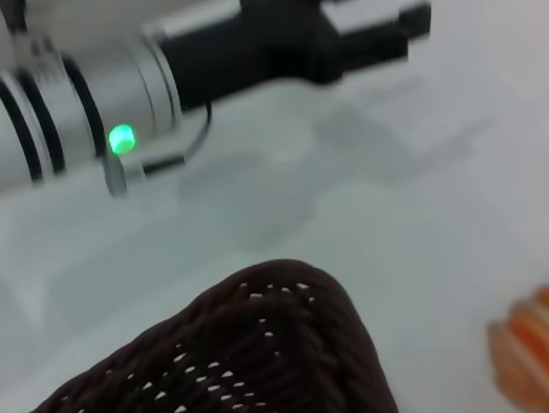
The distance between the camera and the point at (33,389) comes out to 435 mm.
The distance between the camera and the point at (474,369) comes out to 405 mm.
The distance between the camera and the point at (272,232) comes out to 493 mm.
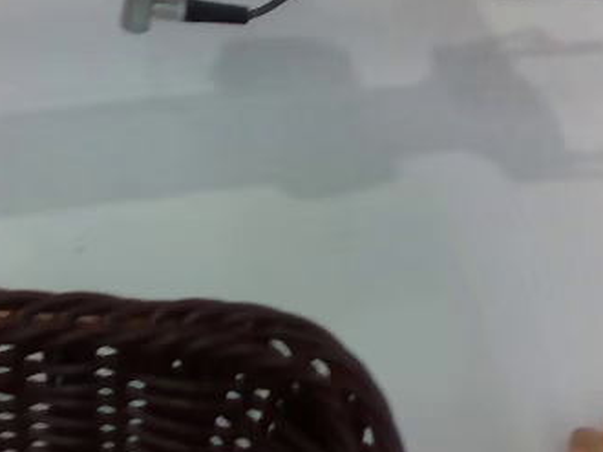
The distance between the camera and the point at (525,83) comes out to 487 mm.
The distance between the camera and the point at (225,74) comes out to 461 mm.
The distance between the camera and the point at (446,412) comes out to 363 mm.
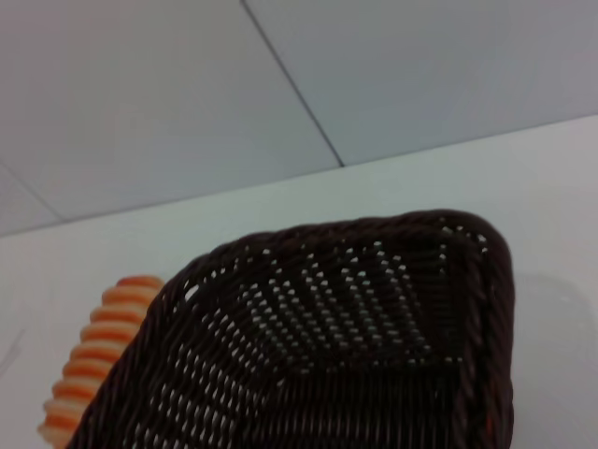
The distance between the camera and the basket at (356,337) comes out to 340 mm.
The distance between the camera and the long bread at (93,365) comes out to 395 mm.
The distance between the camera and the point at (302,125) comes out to 464 mm.
